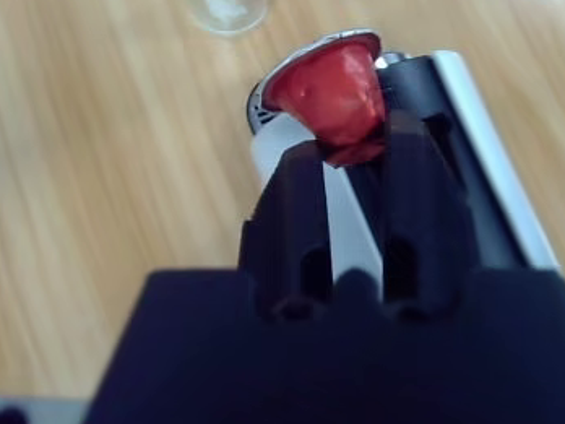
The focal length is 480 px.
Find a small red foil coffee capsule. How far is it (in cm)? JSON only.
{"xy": [330, 90], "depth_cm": 11.6}
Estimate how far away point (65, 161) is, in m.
0.353
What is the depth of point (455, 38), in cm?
42.0
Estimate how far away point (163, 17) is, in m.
0.382
